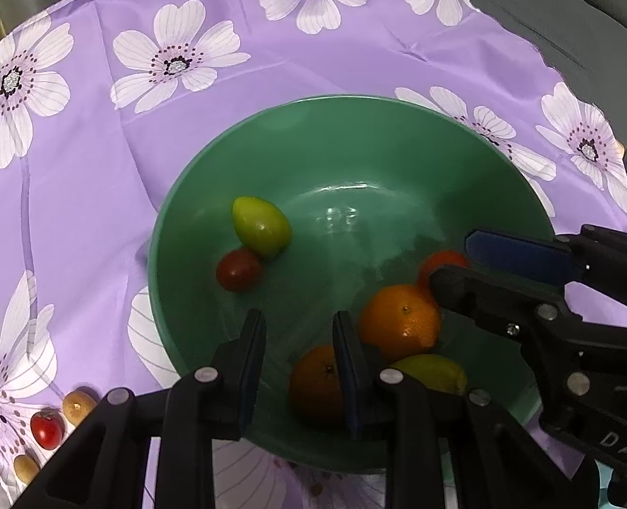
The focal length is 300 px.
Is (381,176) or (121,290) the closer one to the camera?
(121,290)

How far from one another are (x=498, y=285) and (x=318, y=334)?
0.368 feet

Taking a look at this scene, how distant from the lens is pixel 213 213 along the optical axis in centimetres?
17.1

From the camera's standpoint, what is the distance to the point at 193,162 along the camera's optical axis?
0.480ft

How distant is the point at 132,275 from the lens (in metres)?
0.16

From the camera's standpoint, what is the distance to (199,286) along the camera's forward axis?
0.498 feet

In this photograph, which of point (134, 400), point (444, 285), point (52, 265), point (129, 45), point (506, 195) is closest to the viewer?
point (134, 400)

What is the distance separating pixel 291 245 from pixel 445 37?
52.7 centimetres

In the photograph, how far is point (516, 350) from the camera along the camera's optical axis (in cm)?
11.1

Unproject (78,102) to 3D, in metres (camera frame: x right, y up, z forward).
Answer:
(-0.357, 0.230, 0.299)

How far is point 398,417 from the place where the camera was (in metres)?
0.06

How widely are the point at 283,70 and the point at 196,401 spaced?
41.2 cm

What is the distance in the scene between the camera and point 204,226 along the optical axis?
0.16 meters

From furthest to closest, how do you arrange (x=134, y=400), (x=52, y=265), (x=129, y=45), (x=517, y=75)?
1. (x=517, y=75)
2. (x=129, y=45)
3. (x=52, y=265)
4. (x=134, y=400)

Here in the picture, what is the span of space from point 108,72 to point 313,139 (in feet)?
1.30

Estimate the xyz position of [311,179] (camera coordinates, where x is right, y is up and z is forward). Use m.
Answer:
(-0.002, 0.054, 0.211)

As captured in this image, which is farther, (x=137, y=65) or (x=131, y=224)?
(x=137, y=65)

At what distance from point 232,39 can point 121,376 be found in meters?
0.53

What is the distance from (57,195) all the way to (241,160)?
25.4 centimetres

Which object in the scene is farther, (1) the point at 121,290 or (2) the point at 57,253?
(2) the point at 57,253

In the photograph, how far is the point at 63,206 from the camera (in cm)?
22.9

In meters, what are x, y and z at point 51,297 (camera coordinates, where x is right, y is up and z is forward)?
(-0.220, -0.039, 0.175)

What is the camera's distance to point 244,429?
0.07 m
